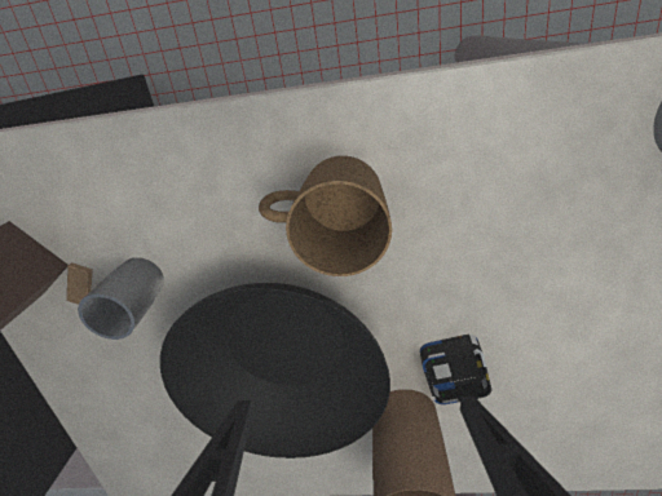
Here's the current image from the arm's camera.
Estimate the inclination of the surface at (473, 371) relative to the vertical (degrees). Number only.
90

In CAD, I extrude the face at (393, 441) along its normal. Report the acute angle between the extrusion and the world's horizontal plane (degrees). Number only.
1

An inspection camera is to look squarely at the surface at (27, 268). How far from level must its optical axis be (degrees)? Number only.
0

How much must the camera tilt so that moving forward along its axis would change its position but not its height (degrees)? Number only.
61

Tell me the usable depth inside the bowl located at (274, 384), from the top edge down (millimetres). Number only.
67

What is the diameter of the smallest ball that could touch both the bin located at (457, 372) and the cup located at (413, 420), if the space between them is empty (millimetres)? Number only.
15

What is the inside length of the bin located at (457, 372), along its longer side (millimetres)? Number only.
75

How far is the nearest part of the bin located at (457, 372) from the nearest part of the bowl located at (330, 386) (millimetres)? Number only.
53

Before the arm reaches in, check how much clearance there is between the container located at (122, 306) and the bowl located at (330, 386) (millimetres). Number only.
30

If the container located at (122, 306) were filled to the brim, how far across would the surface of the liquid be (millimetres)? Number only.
49

